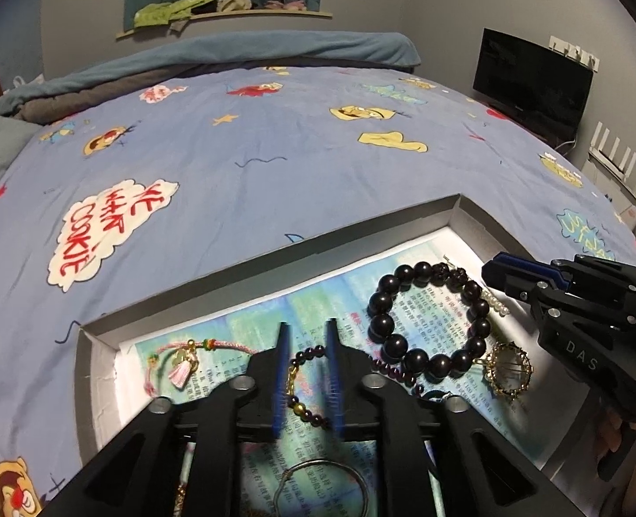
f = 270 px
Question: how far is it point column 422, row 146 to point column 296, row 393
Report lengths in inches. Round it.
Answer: ~14in.

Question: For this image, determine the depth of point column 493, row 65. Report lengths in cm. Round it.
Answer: ~101cm.

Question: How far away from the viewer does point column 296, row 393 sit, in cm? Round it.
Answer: ~13cm.

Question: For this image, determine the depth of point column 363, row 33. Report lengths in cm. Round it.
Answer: ~86cm.

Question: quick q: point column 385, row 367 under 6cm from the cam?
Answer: No.

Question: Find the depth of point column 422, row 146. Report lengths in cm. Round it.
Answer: ~35cm.

